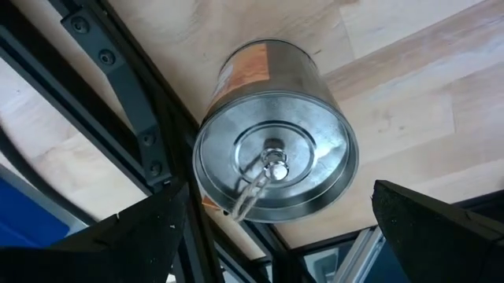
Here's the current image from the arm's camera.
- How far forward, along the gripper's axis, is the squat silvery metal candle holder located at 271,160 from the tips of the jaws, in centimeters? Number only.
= 1.7
